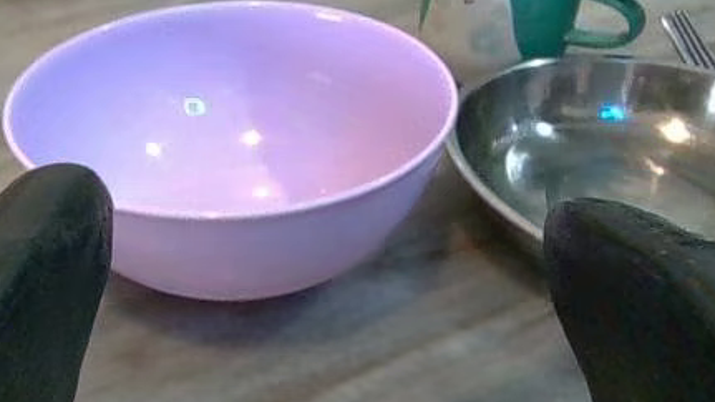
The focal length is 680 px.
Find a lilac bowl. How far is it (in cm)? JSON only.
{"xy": [228, 138], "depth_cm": 27.0}
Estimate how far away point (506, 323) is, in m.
0.215
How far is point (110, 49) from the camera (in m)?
0.255
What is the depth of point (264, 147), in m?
0.268
